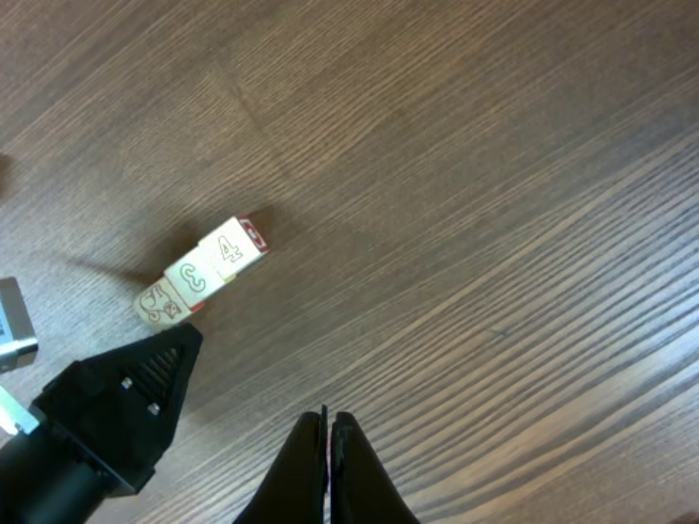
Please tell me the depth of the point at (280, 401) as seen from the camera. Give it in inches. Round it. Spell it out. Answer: Thirteen inches
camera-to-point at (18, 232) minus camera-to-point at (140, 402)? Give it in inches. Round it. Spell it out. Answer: Three inches
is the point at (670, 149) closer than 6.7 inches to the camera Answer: No
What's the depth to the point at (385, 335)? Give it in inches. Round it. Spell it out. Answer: Thirteen inches
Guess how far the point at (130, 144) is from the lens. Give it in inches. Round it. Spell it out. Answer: Thirteen inches
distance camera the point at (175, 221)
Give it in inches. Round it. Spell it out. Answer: Thirteen inches
